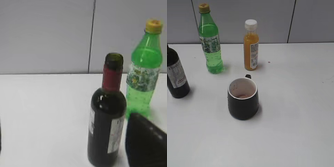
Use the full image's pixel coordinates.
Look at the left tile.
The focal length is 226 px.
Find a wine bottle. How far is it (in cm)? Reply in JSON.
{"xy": [107, 120], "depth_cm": 36.6}
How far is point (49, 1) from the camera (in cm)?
59.9
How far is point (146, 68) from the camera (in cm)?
45.5
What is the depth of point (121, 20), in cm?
62.8
